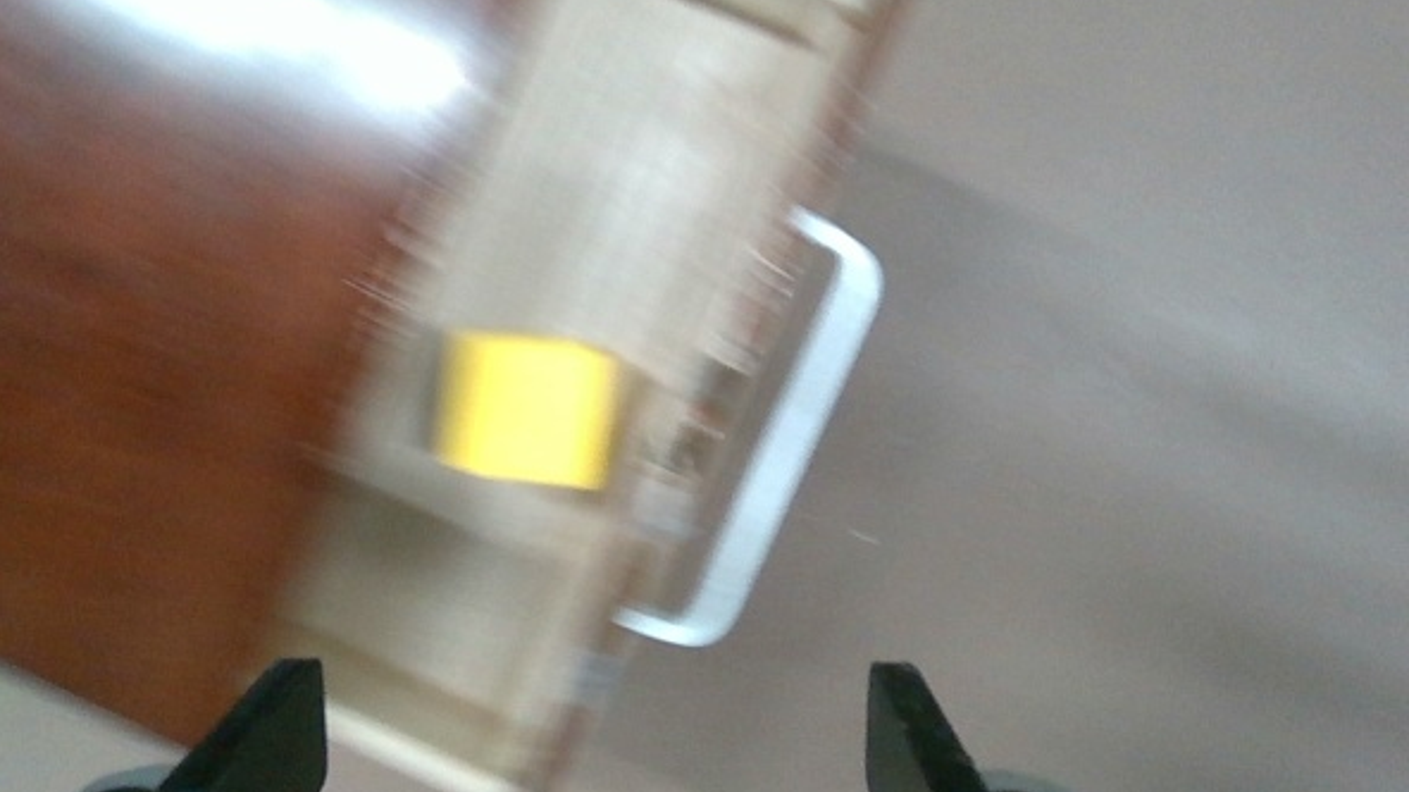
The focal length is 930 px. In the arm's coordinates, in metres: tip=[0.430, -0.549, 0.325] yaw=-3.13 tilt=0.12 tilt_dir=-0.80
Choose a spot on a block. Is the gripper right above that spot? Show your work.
Block: at (525, 409)
Where the gripper would land: (661, 548)
Offset right in the image ≈ -0.050 m
Offset up in the image ≈ 0.046 m
Image right, in the arm's axes = (cos(yaw), sin(yaw)) = (cos(-3.13), sin(-3.13)) = (-1.000, -0.012)
Image up, in the arm's axes = (-sin(yaw), cos(yaw)) = (0.012, -1.000)
Move = offset right × image right + offset up × image up = -0.050 × (-1.000, -0.012) + 0.046 × (0.012, -1.000) = (0.051, -0.045) m
Goal = tip + move = (0.430, -0.549) + (0.051, -0.045) = (0.481, -0.594) m
Length of the move = √(0.051² + (-0.045)²) = 0.068 m
Lined up (within 0.02 m)? 0.068 ≥ 0.02, so no
